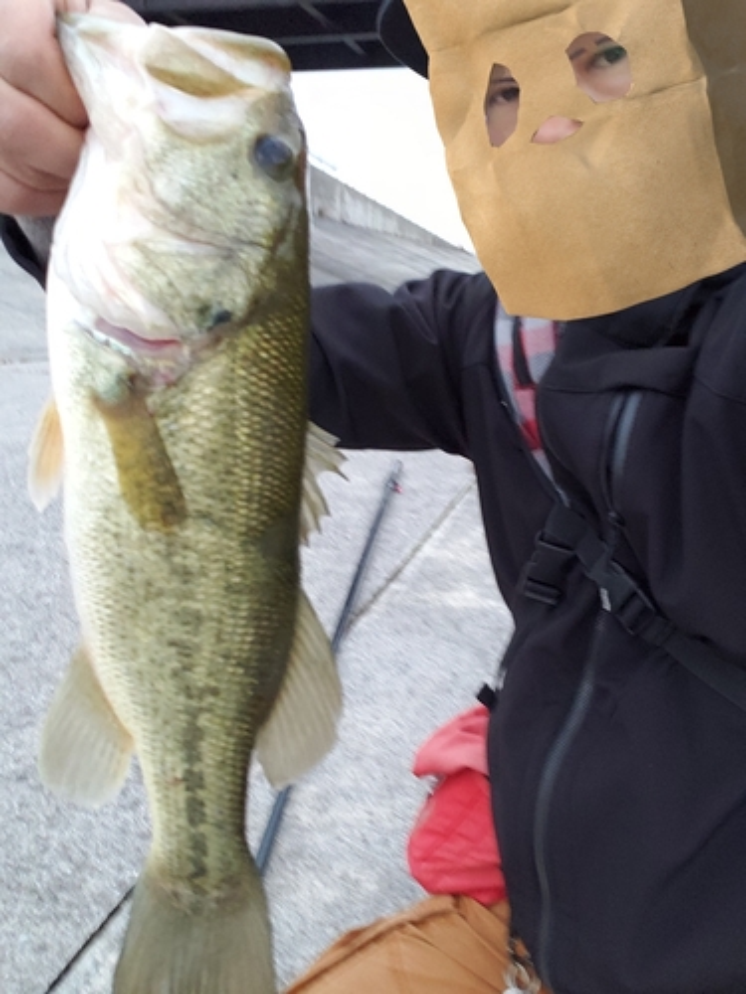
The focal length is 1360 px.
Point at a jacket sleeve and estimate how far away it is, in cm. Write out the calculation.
Location: (390, 362)
Edge pixels: (373, 448), (408, 283)
Apparent size = √((408 − 373)² + (448 − 283)²) = 169 px
Physical size ≈ 15.4 cm
Distance from the camera = focal length × physical size / apparent size = 1360 × 15.4 / 169 = 123.9 cm
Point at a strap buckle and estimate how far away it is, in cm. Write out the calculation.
Location: (546, 571)
Edge pixels: (542, 603), (554, 541)
Apparent size = √((554 − 542)² + (603 − 541)²) = 63 px
Physical size ≈ 5.2 cm
Distance from the camera = focal length × physical size / apparent size = 1360 × 5.2 / 63 = 112.3 cm
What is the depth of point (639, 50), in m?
0.899
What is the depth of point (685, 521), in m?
1.021
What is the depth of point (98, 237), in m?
0.935
